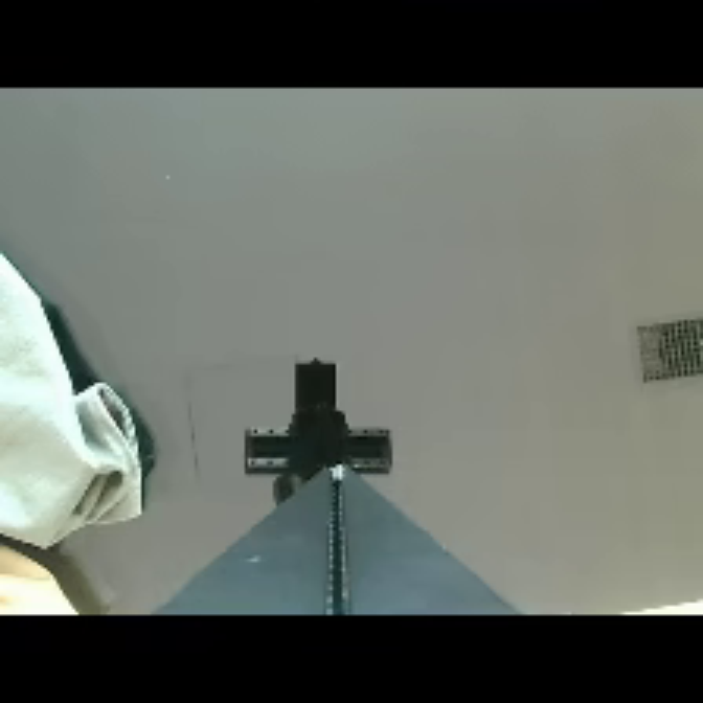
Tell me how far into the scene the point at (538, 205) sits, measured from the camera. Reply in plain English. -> Close to 40.2 centimeters.
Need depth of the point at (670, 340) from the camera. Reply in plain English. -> 39.8 centimeters, roughly.
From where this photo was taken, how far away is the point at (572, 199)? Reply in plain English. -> It's 40.2 centimeters away.
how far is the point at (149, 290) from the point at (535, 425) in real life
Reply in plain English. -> Straight line: 21.8 centimeters.
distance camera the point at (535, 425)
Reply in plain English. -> I'd say 40.0 centimeters.
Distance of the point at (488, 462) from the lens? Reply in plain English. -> Maybe 40.0 centimeters.
